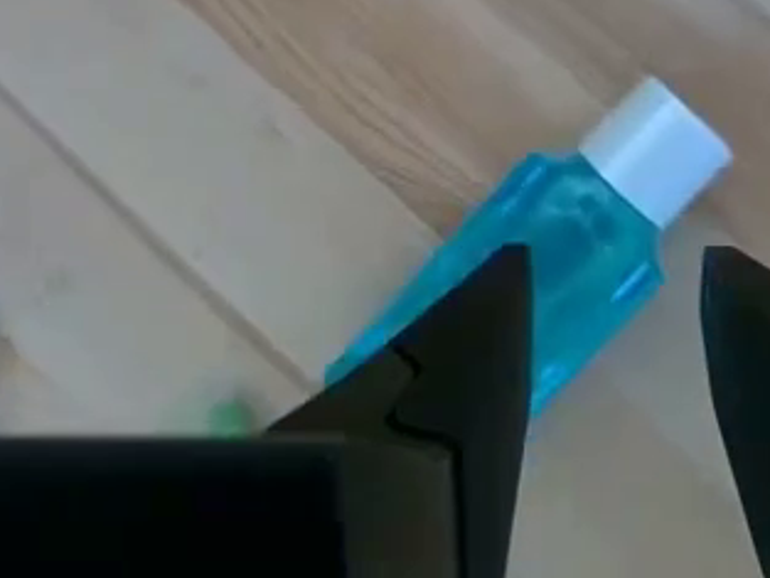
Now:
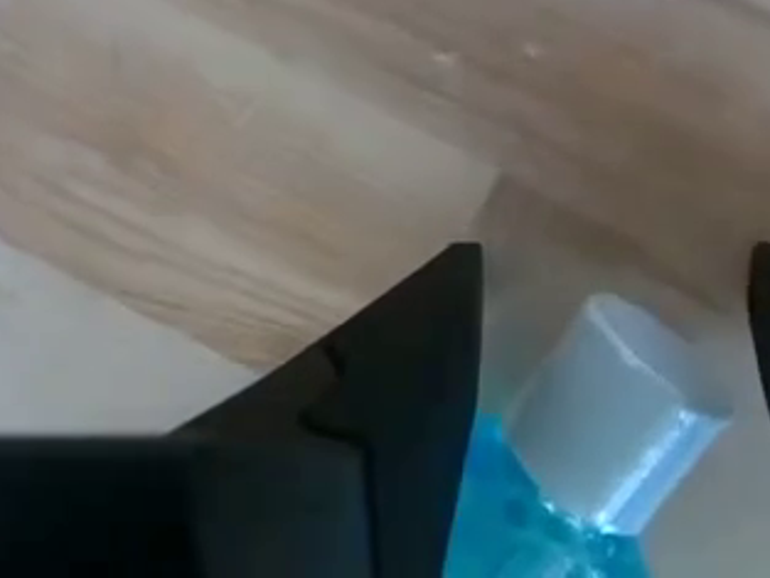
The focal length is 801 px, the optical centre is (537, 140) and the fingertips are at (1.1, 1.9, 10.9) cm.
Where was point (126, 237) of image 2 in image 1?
[375, 120]
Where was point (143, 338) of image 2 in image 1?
[367, 192]
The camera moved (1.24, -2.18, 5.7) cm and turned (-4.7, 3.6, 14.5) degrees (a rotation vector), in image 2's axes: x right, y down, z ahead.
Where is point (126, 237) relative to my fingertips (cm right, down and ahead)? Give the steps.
In image 1: (375, 120)
Lens distortion: small
With the camera's turn undone = (375, 120) rotated by (4.7, -3.6, -14.5) degrees = (314, 102)
Shift in x = 314 - 126 = 188 px
Pixels from centre = 314 - 537 = -223 px
Depth = (focal length * move right - pixels from centre * move ahead) / shift = (801 * 1.24 - (-223) * 5.7) / 188 = (993.24 - (-1271.1)) / 188 = 2264.34 / 188 = 12.0 cm
Right of the camera = (x - centre x) * depth / focal length = (126 - 537) * 12.0 / 801 = -6.2 cm
Down from the camera = (y - centre y) * depth / focal length = (237 - 140) * 12.0 / 801 = 1.5 cm
Offset = (right, down, depth) - fingertips = (-6.2, 1.5, 12.0) - (1.1, 1.9, 10.9) = (-7.3, -0.4, 1.1) cm
Would the fingertips close on that exact spot? no
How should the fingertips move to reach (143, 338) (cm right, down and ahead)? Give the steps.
In image 1: (367, 192)
Lens distortion: small
With the camera's turn undone = (367, 192) rotated by (4.7, -3.6, -14.5) degrees = (325, 175)
Shift in x = 325 - 143 = 182 px
Pixels from centre = 325 - 537 = -212 px
Depth = (focal length * move right - pixels from centre * move ahead) / shift = (801 * 1.24 - (-212) * 5.7) / 182 = (993.24 - (-1208.4)) / 182 = 2201.64 / 182 = 12.1 cm
Right of the camera = (x - centre x) * depth / focal length = (143 - 537) * 12.1 / 801 = -6.0 cm
Down from the camera = (y - centre y) * depth / focal length = (338 - 140) * 12.1 / 801 = 3.0 cm
Offset = (right, down, depth) - fingertips = (-6.0, 3.0, 12.1) - (1.1, 1.9, 10.9) = (-7.1, 1.1, 1.2) cm
Would the fingertips close on that exact spot? no
